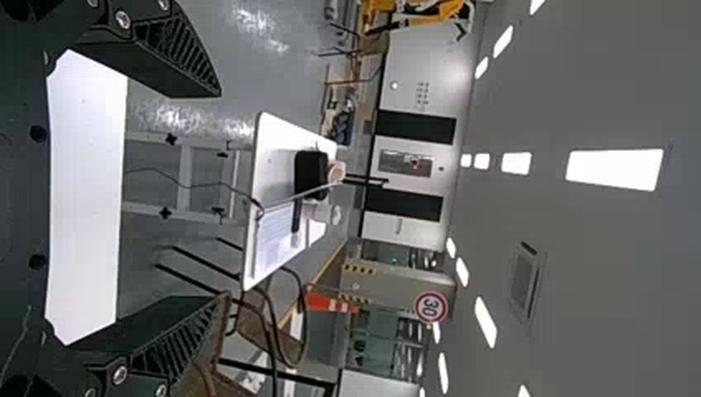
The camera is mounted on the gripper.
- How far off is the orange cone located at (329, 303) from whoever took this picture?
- About 479.1 cm from the camera.
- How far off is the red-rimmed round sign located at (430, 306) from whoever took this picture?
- About 482.0 cm from the camera.
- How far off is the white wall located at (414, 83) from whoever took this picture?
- About 938.4 cm from the camera.
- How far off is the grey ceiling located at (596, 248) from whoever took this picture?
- About 277.3 cm from the camera.
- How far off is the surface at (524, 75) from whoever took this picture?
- About 535.6 cm from the camera.
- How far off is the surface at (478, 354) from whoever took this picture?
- About 541.3 cm from the camera.
